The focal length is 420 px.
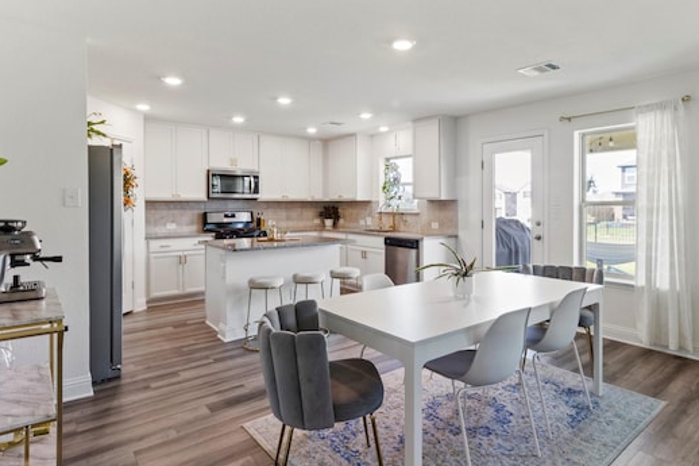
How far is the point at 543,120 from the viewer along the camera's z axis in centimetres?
452

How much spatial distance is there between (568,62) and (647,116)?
3.34ft

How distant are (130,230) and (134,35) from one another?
287cm

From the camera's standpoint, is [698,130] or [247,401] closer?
[247,401]

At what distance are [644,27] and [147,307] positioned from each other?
229 inches

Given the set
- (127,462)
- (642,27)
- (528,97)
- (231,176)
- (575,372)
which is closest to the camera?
(127,462)

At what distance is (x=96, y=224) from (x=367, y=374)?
238 centimetres

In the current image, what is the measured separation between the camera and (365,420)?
7.67 feet

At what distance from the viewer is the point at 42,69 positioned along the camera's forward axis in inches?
113

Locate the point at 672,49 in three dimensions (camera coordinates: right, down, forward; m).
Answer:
(2.37, -1.35, 3.01)

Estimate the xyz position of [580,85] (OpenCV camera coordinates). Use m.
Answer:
(2.21, -1.40, 3.94)

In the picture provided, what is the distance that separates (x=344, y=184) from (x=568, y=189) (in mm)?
3632

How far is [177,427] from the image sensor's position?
2.56 metres

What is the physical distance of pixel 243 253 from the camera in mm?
4194

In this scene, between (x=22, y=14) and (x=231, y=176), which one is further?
(x=231, y=176)

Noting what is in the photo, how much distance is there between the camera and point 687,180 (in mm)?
3473

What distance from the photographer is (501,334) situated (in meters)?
1.90

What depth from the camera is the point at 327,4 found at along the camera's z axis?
8.05 feet

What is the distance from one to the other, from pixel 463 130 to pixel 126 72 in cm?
376

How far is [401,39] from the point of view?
2933 mm

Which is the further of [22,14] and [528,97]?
[528,97]

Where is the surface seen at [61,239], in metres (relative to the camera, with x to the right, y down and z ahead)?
(-1.91, 0.05, 2.94)

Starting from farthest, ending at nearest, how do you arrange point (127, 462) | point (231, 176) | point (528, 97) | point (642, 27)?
point (231, 176)
point (528, 97)
point (642, 27)
point (127, 462)
